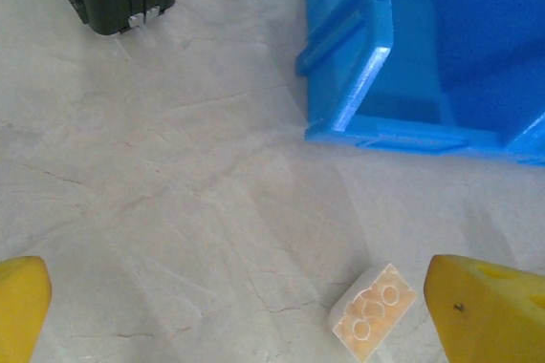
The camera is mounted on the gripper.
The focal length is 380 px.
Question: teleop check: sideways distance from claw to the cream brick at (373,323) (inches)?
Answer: 3.8 in to the right.

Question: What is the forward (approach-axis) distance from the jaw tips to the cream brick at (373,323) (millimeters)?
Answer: 105 mm.

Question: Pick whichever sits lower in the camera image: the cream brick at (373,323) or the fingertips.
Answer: The cream brick at (373,323).

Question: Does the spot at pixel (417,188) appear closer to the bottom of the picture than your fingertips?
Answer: No.

